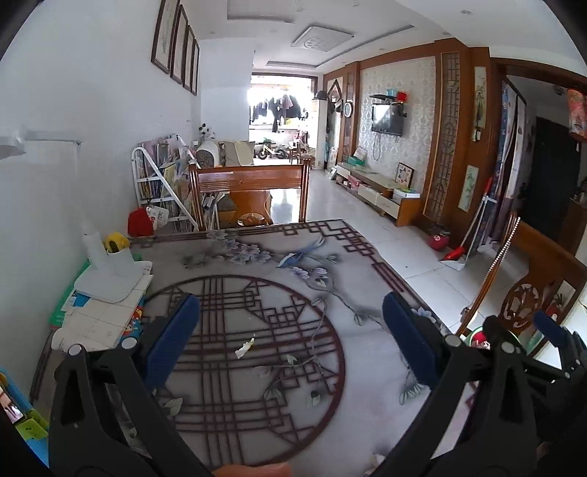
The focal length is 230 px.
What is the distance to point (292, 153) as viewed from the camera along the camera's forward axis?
17.105 ft

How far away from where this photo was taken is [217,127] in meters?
3.227

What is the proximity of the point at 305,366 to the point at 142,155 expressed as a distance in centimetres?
108.5

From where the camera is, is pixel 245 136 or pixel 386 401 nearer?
pixel 386 401

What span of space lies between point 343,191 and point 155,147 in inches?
122.18

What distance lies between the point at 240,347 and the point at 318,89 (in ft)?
18.857

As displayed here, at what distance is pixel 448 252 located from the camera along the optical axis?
2.026 m

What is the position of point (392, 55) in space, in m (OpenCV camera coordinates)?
(1.512, -2.630, 2.373)

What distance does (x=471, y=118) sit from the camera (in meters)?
1.549

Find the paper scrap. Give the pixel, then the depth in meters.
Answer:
[245, 347], 0.344 meters

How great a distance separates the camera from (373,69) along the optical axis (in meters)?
2.918

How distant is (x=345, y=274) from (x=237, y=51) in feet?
11.589

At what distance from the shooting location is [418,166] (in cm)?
249.5

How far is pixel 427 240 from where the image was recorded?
225.2 cm

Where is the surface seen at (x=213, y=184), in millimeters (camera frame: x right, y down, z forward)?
(-258, -153, 706)

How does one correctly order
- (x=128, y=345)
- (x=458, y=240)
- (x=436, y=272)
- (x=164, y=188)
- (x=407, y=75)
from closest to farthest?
1. (x=128, y=345)
2. (x=164, y=188)
3. (x=436, y=272)
4. (x=458, y=240)
5. (x=407, y=75)

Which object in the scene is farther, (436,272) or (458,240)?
(458,240)

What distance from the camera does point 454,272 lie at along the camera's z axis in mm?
1720
